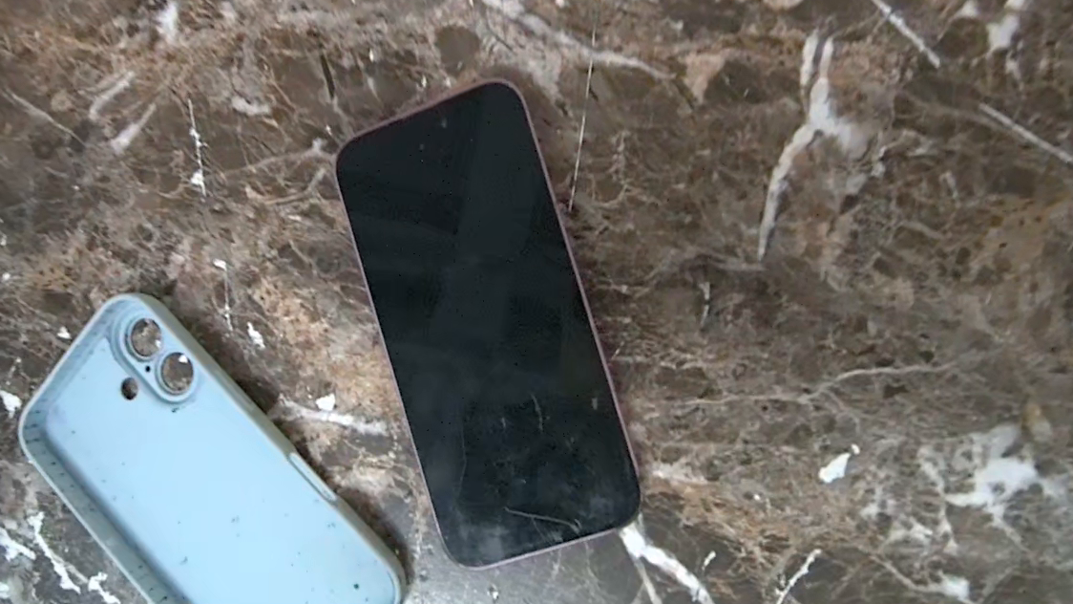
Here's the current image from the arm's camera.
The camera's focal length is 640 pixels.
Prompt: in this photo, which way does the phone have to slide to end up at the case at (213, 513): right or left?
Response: left

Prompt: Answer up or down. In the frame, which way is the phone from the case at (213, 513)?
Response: up

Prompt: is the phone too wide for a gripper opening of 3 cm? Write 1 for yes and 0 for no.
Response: 1

